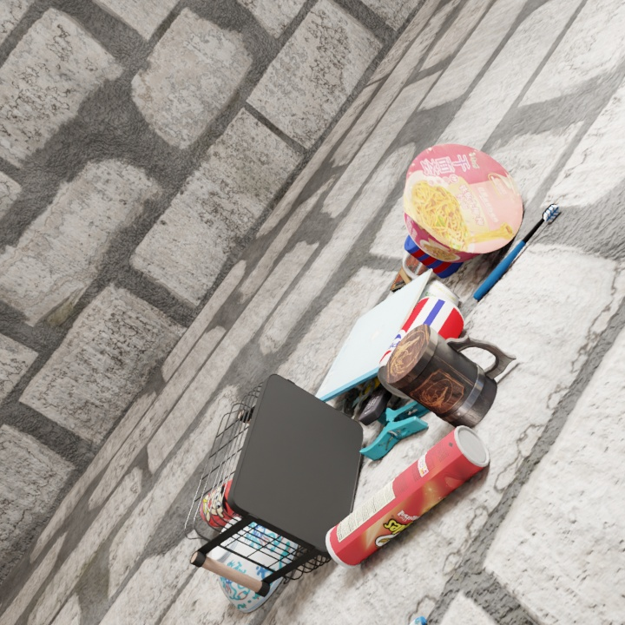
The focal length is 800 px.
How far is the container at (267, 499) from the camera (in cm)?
103.6
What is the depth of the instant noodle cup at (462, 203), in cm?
115.4
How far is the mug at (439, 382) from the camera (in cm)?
91.0
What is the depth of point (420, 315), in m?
1.004
